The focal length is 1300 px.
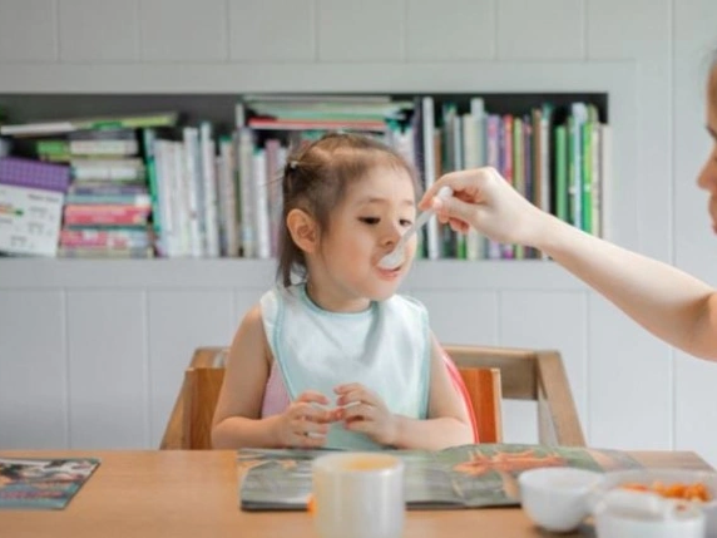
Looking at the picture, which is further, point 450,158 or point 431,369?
point 450,158

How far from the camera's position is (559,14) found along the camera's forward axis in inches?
109

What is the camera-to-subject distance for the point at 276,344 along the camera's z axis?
6.04ft

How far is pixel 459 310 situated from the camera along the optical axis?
2817mm

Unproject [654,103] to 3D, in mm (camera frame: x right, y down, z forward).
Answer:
(637, -355, 2783)

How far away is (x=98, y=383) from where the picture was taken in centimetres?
290

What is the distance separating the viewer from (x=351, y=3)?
2785mm

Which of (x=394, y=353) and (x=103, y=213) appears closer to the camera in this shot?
(x=394, y=353)

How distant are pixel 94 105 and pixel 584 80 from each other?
112cm

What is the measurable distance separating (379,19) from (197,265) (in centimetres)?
66

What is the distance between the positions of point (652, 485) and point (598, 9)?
66.9 inches

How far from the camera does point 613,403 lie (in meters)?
2.84

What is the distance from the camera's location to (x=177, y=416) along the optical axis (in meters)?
1.92

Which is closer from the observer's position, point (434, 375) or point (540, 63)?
point (434, 375)

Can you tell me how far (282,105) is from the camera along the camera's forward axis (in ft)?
9.28

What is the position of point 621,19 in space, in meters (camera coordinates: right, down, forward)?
(0.56, -0.53, 2.78)

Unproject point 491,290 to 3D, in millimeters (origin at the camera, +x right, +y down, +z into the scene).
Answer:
(289, 46, 2809)

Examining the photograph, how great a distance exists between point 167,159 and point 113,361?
18.3 inches

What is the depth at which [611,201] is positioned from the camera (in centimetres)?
277

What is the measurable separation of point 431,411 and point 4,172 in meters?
1.42

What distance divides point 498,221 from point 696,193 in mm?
1195
